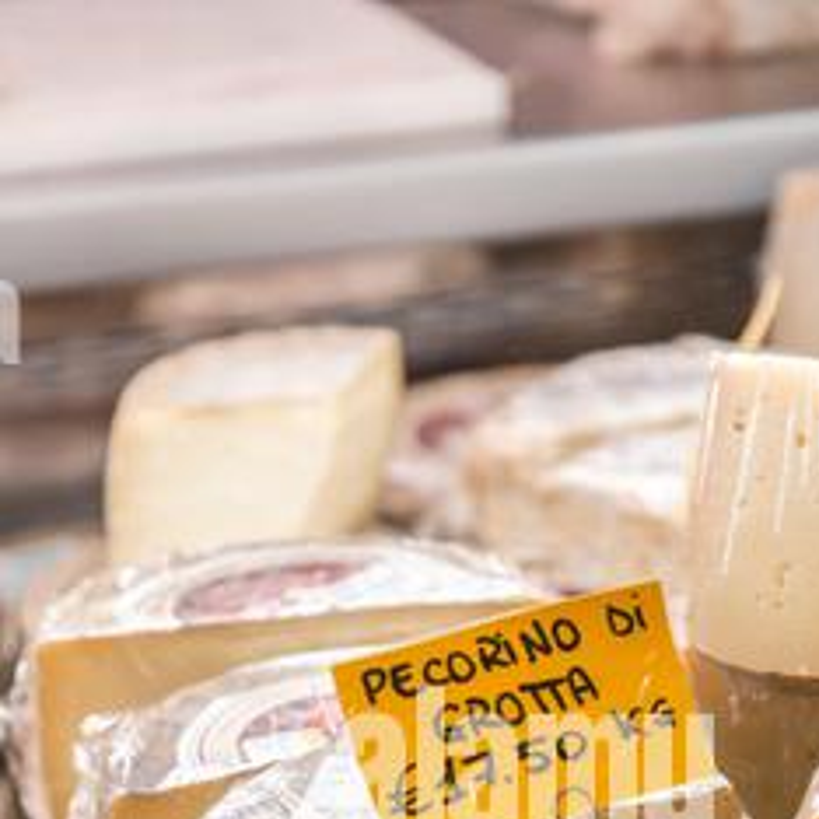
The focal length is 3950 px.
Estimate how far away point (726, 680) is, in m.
1.38
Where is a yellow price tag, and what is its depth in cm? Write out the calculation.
Position in the image: (523, 722)
Endpoints: (362, 764), (687, 680)
Size in the image = sqrt((687 - 362)**2 + (764 - 680)**2) = 336 px
Real size ~ 10.9 cm
Depth = focal length * real size / size in the image = 3950 * 10.9 / 336 = 128.1 cm
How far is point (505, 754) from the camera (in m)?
1.27
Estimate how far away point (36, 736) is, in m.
1.51
